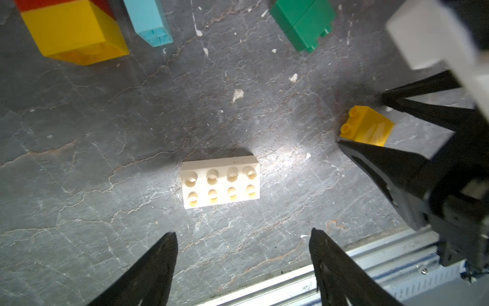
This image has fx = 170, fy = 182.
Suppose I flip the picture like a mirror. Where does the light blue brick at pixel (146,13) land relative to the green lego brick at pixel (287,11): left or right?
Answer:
right
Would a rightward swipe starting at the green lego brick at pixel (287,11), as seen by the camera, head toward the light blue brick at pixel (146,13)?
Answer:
no
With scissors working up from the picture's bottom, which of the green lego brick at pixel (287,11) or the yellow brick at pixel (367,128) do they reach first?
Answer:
the yellow brick
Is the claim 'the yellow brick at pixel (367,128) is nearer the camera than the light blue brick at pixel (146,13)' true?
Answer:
no
